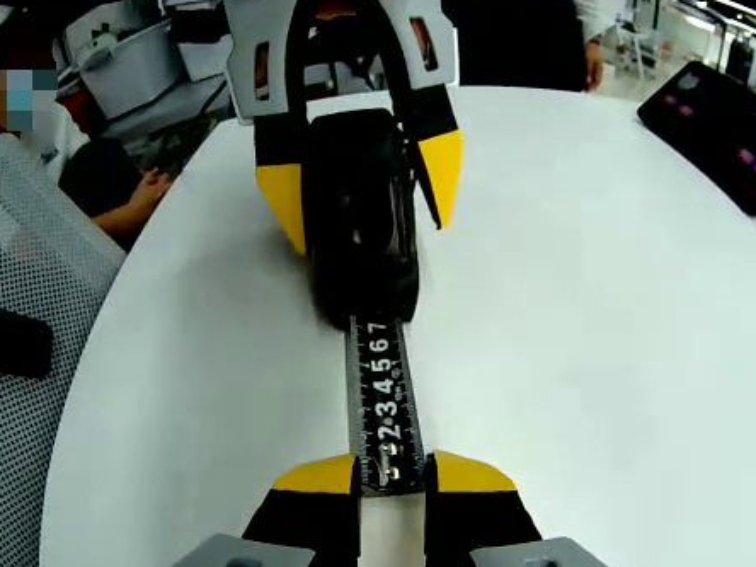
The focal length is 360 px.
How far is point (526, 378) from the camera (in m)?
0.155
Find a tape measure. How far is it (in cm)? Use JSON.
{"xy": [387, 446], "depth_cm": 12.0}
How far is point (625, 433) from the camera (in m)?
0.128
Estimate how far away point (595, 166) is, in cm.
28.9
